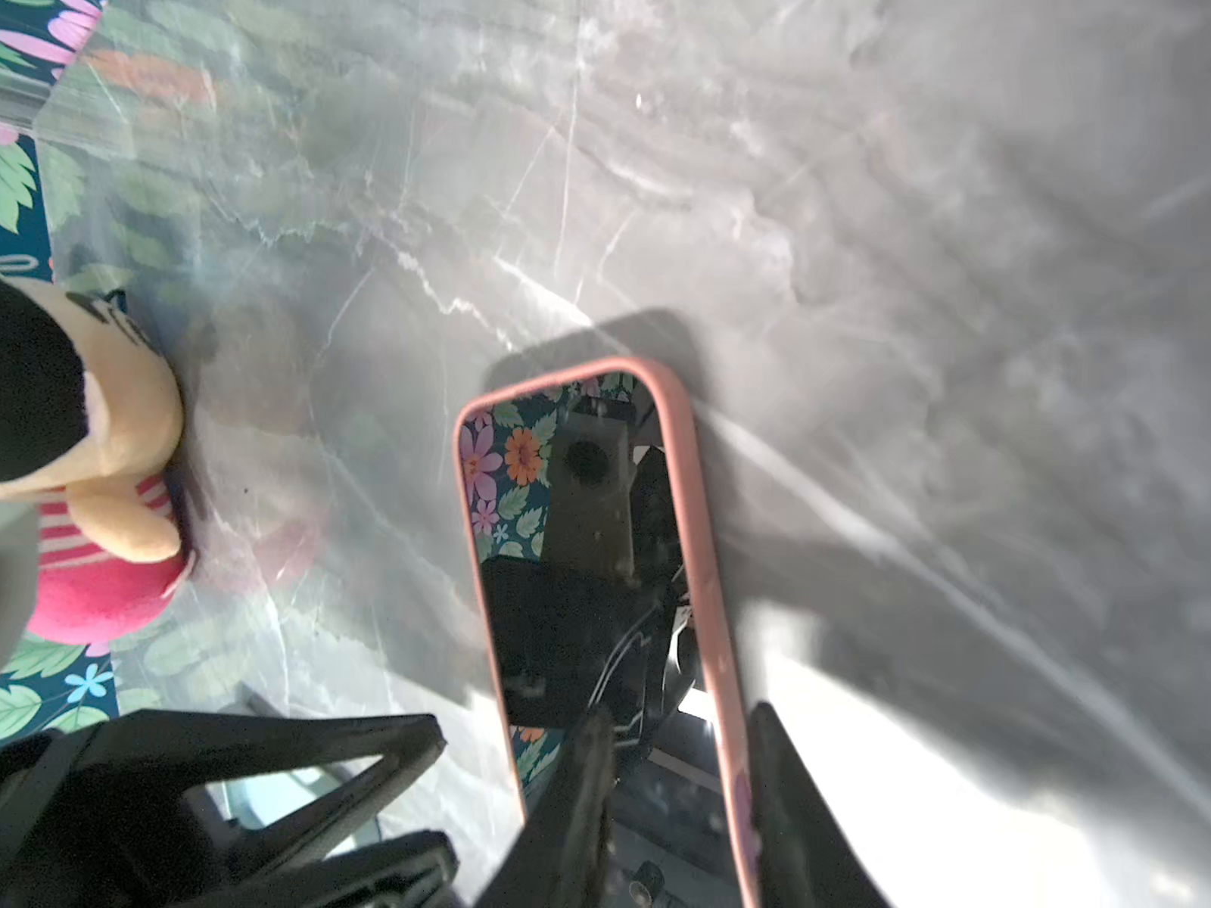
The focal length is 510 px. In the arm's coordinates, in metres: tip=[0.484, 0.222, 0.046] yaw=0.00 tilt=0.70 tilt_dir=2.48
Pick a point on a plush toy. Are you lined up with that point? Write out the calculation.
Plush toy: pixel (72, 472)
Where the gripper would land, going straight down: (666, 728)
Gap right in the picture: about -0.332 m
Gap up in the picture: about 0.026 m
Picture right, in the arm's axes = (cos(yaw), sin(yaw)) = (cos(0.00), sin(0.00)) = (1.000, 0.000)
Picture up, in the arm's axes = (-sin(yaw), cos(yaw)) = (0.000, 1.000)
Move = gap right * picture right + gap up * picture up = -0.332 * (1.000, 0.000) + 0.026 * (0.000, 1.000) = (-0.332, 0.026) m
New position = tip + move = (0.484, 0.222) + (-0.332, 0.026) = (0.152, 0.248) m
Distance to move = sqrt((-0.332)^2 + 0.026^2) = 0.333 m
Lined up (within 0.02 m)? 0.333 >= 0.02, so no
